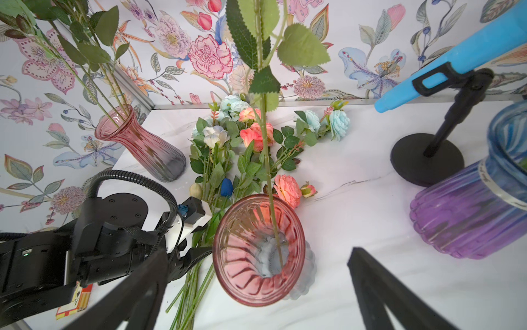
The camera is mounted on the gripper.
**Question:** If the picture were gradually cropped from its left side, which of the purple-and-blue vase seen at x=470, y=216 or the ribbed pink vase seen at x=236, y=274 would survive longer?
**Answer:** the purple-and-blue vase

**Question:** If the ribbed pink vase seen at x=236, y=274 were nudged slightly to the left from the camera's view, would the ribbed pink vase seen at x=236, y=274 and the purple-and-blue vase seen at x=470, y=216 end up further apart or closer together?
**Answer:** further apart

